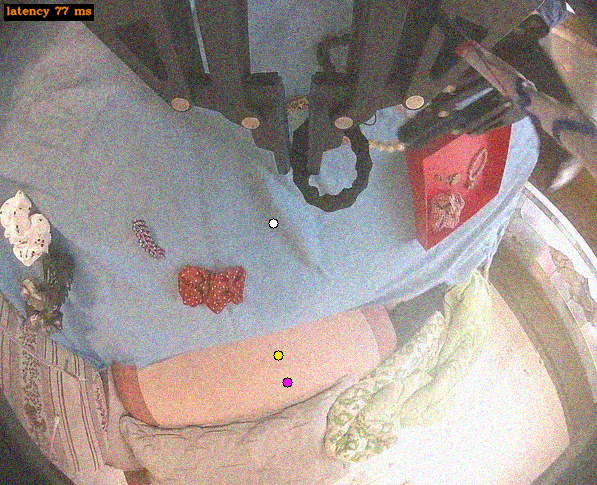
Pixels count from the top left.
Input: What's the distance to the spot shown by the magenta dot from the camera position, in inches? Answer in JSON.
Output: {"estimate_in": 18.0}
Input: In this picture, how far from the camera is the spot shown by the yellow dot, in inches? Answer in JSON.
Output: {"estimate_in": 19.2}
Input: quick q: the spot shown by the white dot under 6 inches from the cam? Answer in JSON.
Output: {"estimate": false}
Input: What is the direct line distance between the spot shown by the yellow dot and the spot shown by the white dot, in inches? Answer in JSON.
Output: {"estimate_in": 15.2}
